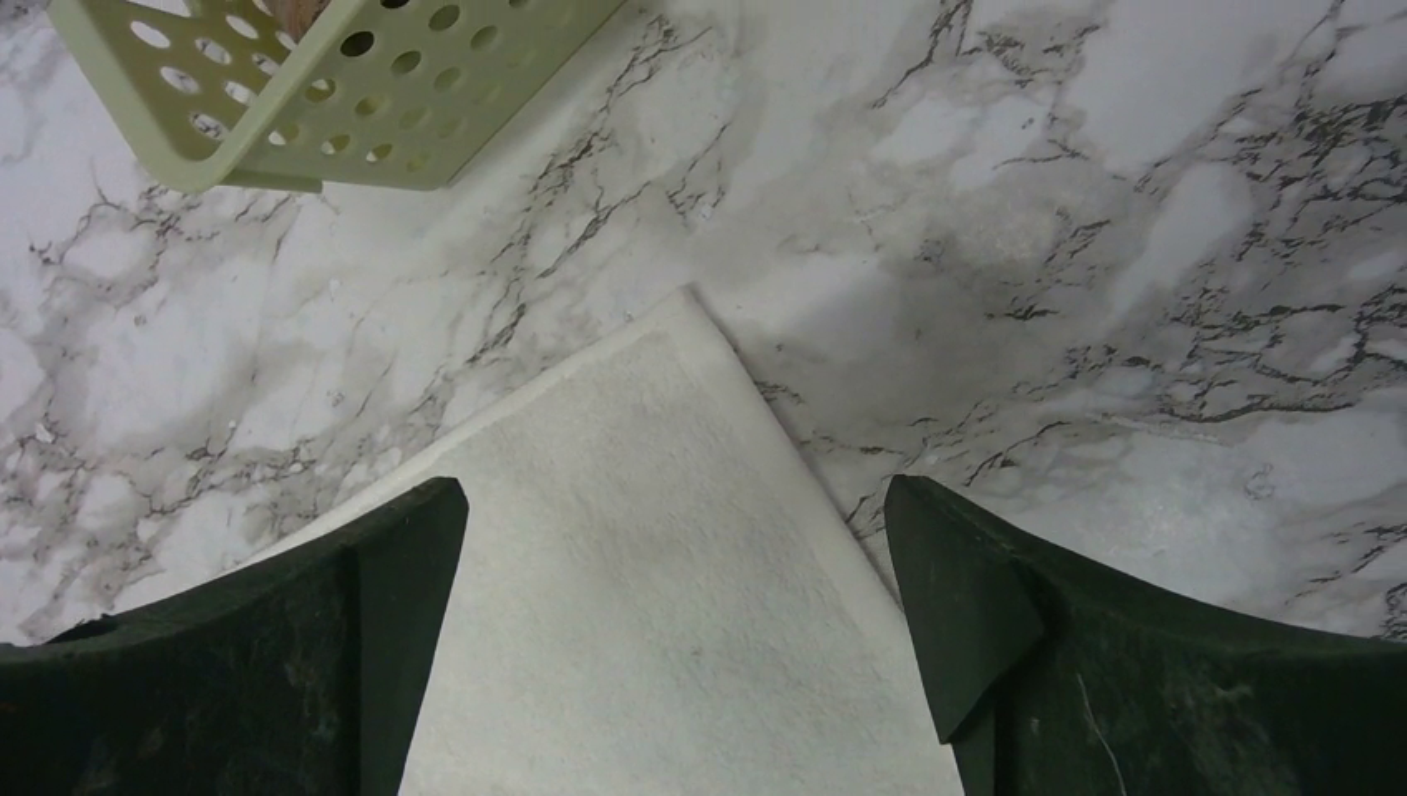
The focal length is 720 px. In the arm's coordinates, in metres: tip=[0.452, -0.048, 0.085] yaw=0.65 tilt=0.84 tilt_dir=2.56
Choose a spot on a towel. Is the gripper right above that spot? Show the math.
Towel: pixel (676, 650)
Going straight down, the gripper lands at: (765, 441)
Gap right in the picture ≈ -0.031 m
Gap up in the picture ≈ -0.071 m
Picture right, in the arm's axes = (cos(yaw), sin(yaw)) = (cos(0.65), sin(0.65)) = (0.796, 0.605)
Picture up, in the arm's axes = (-sin(yaw), cos(yaw)) = (-0.605, 0.796)
Move = gap right × picture right + gap up × picture up = -0.031 × (0.796, 0.605) + (-0.071) × (-0.605, 0.796) = (0.018, -0.075) m
Target = tip + move = (0.452, -0.048) + (0.018, -0.075) = (0.470, -0.123) m
Distance to move = √(0.018² + (-0.075)²) = 0.077 m
Lined up (within 0.02 m)? 0.077 ≥ 0.02, so no
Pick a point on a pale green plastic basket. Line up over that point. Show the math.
Pale green plastic basket: pixel (374, 106)
Going straight down, the gripper lands at: (765, 441)
Gap right in the picture ≈ -0.086 m
Gap up in the picture ≈ 0.090 m
Picture right, in the arm's axes = (cos(yaw), sin(yaw)) = (cos(0.65), sin(0.65)) = (0.796, 0.605)
Picture up, in the arm's axes = (-sin(yaw), cos(yaw)) = (-0.605, 0.796)
Move = gap right × picture right + gap up × picture up = -0.086 × (0.796, 0.605) + 0.090 × (-0.605, 0.796) = (-0.123, 0.020) m
Target = tip + move = (0.452, -0.048) + (-0.123, 0.020) = (0.329, -0.028) m
Distance to move = √((-0.123)² + 0.020²) = 0.125 m
Lined up before the move (within 0.02 m)? 0.125 ≥ 0.02, so no
